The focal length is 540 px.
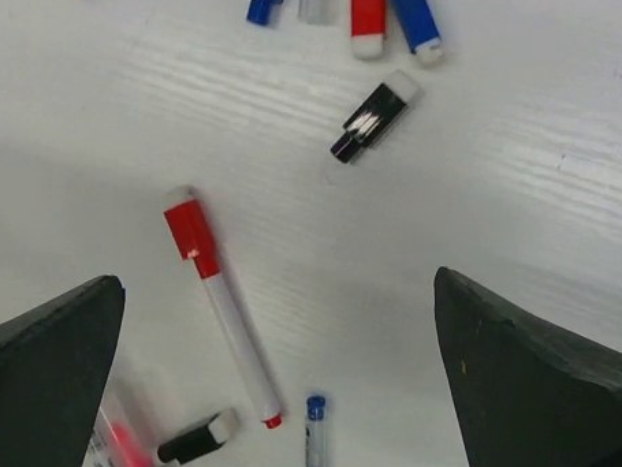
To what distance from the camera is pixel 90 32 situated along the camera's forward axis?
0.790 feet

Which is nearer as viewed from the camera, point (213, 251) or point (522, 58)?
point (522, 58)

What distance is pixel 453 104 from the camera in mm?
202

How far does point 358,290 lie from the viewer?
222mm

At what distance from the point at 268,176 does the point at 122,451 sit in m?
0.140

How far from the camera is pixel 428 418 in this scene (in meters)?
0.221

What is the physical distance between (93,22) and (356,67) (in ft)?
0.409

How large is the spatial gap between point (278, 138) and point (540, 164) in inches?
3.99

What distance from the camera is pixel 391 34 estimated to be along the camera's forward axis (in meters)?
0.204

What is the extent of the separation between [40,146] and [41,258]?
56 millimetres

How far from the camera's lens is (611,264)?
195 mm

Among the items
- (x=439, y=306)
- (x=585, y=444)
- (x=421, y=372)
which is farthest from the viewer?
(x=421, y=372)

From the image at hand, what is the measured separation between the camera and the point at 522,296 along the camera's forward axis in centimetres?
20.5

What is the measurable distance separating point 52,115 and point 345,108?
143 millimetres

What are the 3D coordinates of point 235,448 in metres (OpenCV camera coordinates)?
(-0.034, 0.098, 0.248)

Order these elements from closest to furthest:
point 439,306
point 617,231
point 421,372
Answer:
point 439,306 < point 617,231 < point 421,372

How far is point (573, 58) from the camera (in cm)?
18.9

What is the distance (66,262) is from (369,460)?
0.169 metres

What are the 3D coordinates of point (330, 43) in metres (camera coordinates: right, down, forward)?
(0.007, -0.076, 0.212)

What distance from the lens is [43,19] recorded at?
0.247 m

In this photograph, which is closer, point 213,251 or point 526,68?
point 526,68

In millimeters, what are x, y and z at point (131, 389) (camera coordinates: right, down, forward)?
(-86, 75, 260)

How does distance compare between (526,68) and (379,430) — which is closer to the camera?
(526,68)
